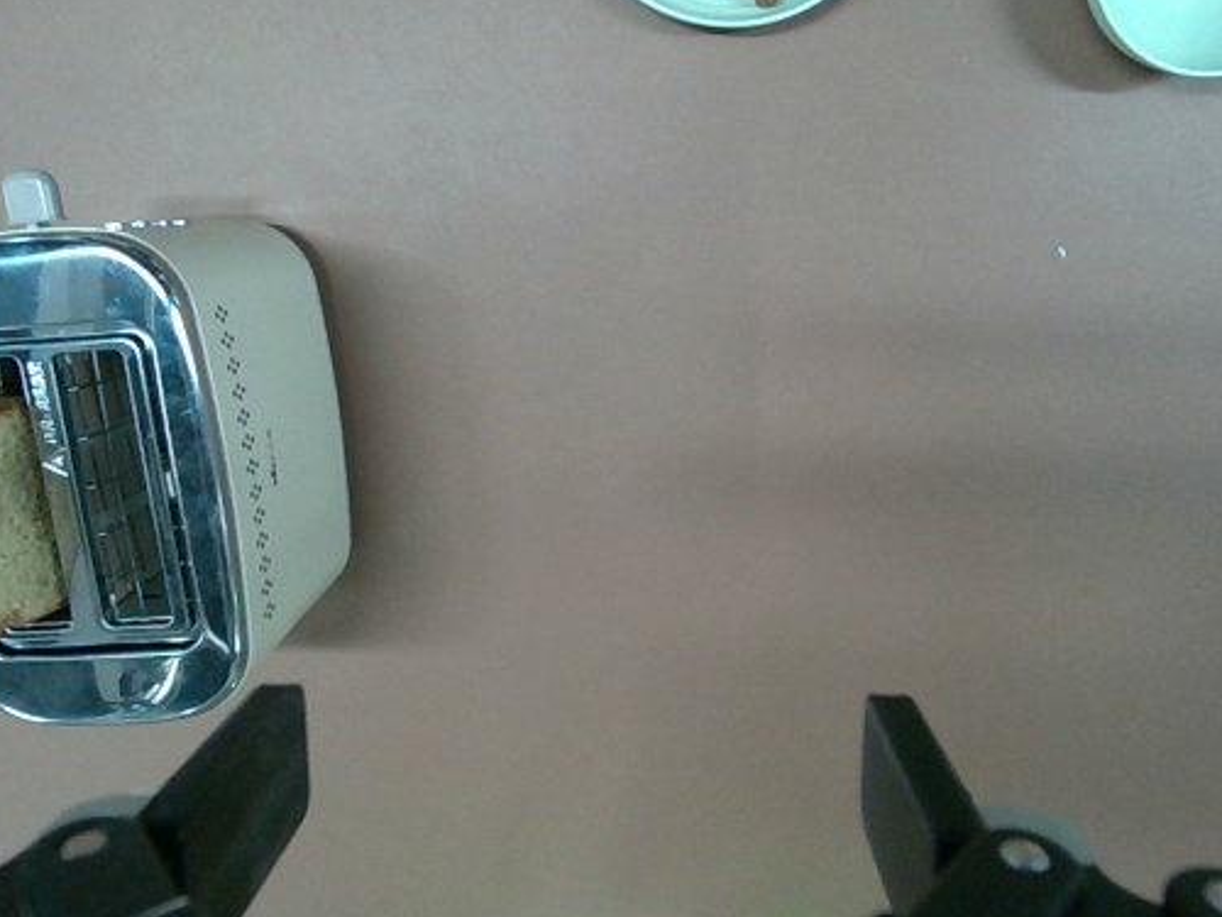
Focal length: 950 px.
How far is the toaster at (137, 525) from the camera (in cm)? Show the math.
Physical span ≈ 25.4 cm
Edges: (90, 228), (169, 718)
Apparent span = √((169 − 90)² + (718 − 228)²) = 496 px
Distance = focal length × physical span ÷ apparent span = 950 × 25.4 ÷ 496 = 48.6 cm
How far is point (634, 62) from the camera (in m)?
0.582
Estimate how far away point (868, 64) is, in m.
0.576
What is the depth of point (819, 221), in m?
0.595
